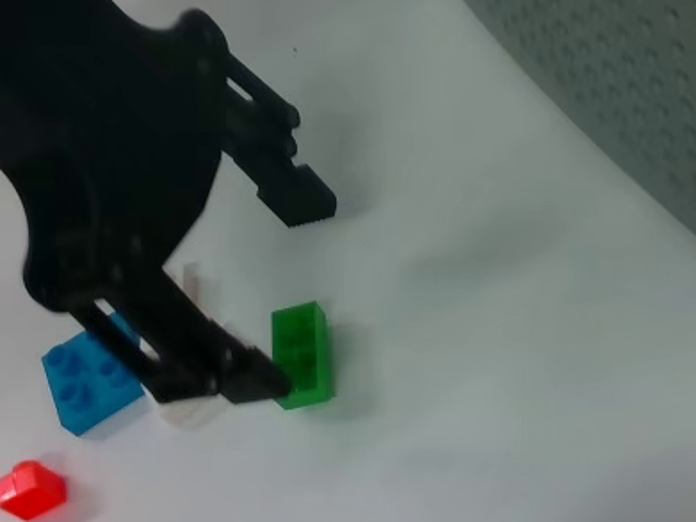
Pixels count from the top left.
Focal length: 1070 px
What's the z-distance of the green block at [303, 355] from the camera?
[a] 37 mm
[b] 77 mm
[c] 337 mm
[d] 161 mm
[c] 337 mm
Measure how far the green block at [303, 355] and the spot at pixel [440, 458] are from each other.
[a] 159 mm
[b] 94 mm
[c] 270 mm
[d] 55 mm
[d] 55 mm
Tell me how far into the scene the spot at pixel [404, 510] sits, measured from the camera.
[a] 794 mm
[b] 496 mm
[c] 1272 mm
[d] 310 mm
[d] 310 mm
